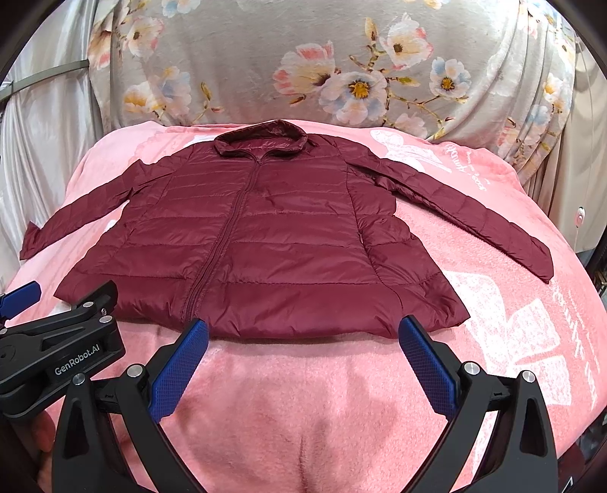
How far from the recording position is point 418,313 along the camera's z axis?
19.5 centimetres

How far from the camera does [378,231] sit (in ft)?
0.963

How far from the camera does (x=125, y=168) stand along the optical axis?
47.2 centimetres

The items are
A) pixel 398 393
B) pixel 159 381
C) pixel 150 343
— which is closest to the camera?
pixel 159 381

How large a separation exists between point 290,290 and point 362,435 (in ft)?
0.475

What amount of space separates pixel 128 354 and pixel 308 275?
0.211m

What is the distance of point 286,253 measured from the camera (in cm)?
25.6

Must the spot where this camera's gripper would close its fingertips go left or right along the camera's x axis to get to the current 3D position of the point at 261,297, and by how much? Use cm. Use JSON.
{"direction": "left", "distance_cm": 4.0}

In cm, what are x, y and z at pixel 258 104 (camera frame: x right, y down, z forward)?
(-14.6, -46.5, 60.9)

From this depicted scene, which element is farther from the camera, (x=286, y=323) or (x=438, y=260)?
(x=438, y=260)

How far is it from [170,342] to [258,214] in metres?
0.204

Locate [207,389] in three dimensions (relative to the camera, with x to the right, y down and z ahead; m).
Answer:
(-0.084, 0.115, 0.165)

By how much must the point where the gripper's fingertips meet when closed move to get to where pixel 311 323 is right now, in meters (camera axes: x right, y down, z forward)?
(0.004, 0.018, 0.054)

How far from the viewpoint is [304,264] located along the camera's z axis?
24.4 cm

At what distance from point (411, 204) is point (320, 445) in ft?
1.298

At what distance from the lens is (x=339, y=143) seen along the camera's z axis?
0.520 metres

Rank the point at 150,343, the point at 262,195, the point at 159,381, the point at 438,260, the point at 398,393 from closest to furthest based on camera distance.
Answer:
the point at 159,381 < the point at 398,393 < the point at 150,343 < the point at 438,260 < the point at 262,195

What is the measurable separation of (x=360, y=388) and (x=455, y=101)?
85.5 centimetres

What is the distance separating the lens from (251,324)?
0.605 ft

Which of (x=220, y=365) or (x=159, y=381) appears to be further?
(x=220, y=365)

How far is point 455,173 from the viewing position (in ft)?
1.738

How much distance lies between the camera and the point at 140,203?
36.1cm

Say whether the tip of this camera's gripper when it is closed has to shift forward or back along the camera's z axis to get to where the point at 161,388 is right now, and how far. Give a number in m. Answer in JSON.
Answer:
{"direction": "back", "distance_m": 0.070}

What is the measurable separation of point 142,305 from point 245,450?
16.1cm

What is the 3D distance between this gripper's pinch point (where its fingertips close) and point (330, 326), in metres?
0.059

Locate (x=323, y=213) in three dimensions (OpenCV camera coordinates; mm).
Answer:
(26, -59, 332)

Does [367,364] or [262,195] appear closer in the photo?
[367,364]
